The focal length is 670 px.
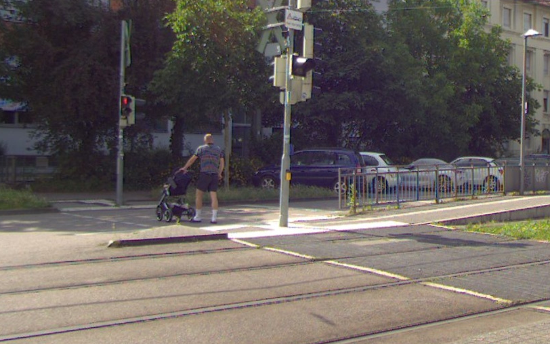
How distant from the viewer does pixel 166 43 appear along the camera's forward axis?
24.4 m

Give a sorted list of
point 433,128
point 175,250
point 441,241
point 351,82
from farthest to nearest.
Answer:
point 433,128, point 351,82, point 441,241, point 175,250

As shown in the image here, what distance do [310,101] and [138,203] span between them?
36.8 ft

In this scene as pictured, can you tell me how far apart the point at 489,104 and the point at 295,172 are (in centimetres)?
1508

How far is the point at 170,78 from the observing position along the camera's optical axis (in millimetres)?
21457

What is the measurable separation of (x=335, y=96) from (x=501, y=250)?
1900 centimetres

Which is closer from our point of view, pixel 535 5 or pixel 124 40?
pixel 124 40

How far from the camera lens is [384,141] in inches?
1317

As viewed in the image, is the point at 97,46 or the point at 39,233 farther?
the point at 97,46

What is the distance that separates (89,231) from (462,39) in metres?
25.7

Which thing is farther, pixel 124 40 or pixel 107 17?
pixel 107 17

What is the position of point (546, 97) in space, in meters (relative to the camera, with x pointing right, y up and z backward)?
(26.74, 7.01, -62.88)

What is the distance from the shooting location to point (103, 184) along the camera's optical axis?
80.3 ft

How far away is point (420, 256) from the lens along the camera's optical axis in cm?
873

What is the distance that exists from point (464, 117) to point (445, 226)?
73.1 ft

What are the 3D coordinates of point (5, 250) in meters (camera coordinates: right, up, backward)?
(-3.45, -0.96, -9.21)

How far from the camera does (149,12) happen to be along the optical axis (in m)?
23.9

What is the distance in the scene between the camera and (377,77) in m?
29.6

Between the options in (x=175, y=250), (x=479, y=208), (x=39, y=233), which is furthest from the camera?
(x=479, y=208)

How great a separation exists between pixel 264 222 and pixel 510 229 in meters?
4.45

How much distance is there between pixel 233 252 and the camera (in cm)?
920

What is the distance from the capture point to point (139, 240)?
32.9 feet

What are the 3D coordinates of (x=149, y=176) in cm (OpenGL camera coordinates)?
(-459, -14, -2563)
